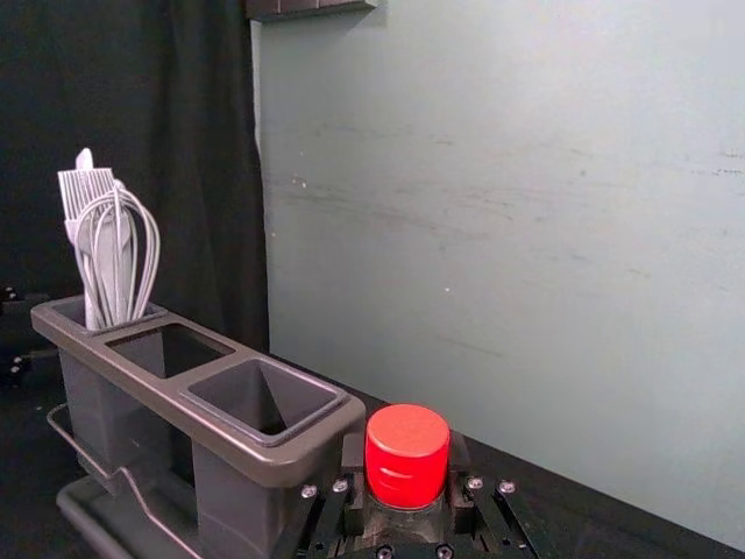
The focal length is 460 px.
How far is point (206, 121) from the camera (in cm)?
84.3
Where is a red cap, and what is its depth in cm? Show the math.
Pixel: (406, 448)
Endpoints: (408, 404), (408, 510)
Apparent size = 510 − 404 = 106 px
Physical size ≈ 3.0 cm
Distance from the camera = focal length × physical size ÷ apparent size = 460 × 3.0 ÷ 106 = 13.0 cm
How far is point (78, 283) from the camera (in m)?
0.807
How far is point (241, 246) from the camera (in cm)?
94.6
